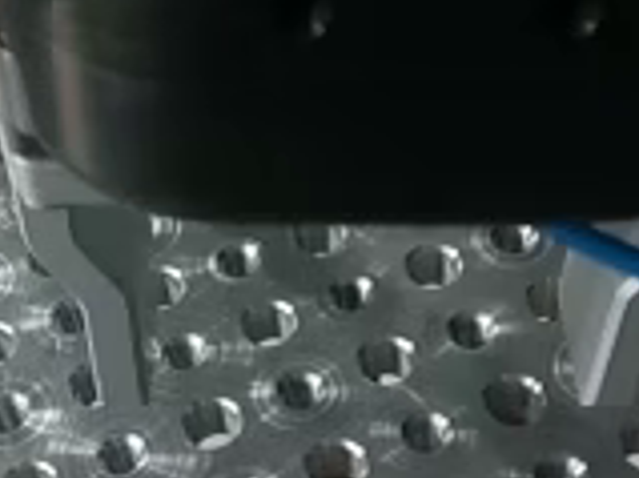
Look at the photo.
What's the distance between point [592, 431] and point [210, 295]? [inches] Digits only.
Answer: 2.5
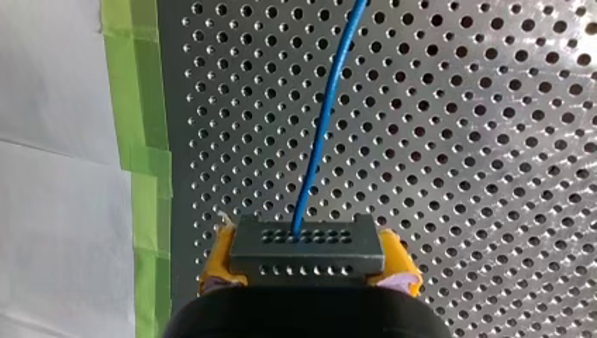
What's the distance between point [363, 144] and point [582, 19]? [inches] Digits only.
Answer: 6.6
